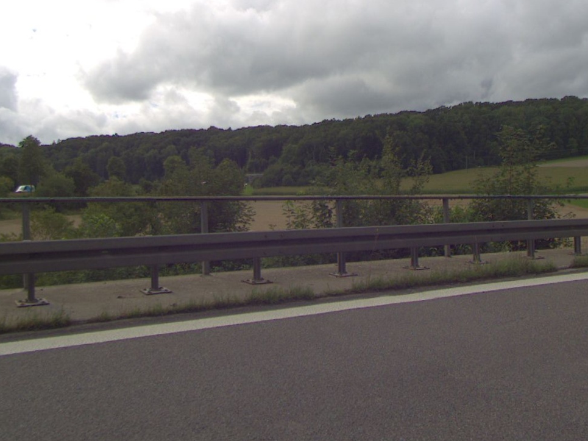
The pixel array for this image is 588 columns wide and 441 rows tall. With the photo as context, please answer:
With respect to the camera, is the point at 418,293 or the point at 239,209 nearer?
the point at 418,293

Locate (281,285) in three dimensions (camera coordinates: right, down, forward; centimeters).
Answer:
(-15, 72, 703)

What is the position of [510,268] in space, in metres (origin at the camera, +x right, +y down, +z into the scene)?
(3.03, 0.63, 8.65)

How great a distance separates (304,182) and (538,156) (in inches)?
232

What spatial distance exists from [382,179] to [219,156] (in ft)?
17.6

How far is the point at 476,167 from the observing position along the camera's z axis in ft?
50.8

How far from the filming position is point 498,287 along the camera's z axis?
7.53 metres

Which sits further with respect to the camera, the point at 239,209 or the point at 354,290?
the point at 239,209

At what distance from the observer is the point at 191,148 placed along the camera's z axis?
59.1 feet

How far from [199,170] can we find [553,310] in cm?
1388

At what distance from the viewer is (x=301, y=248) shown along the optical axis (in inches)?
298

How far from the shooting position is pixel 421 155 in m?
16.3

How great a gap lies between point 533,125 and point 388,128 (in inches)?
144

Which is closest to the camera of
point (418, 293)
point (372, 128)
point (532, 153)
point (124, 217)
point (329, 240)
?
point (418, 293)

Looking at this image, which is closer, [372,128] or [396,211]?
[396,211]

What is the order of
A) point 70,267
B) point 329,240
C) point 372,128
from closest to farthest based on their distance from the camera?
point 70,267, point 329,240, point 372,128

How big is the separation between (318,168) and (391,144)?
2170mm

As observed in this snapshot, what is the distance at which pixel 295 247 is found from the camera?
7463 mm

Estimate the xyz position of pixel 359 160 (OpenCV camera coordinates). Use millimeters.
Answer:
(1844, -1640, 16996)

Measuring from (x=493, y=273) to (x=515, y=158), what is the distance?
799 centimetres

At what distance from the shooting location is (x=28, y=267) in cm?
575

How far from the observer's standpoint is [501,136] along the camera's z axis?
1579 centimetres

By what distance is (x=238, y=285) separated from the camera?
7.08 m
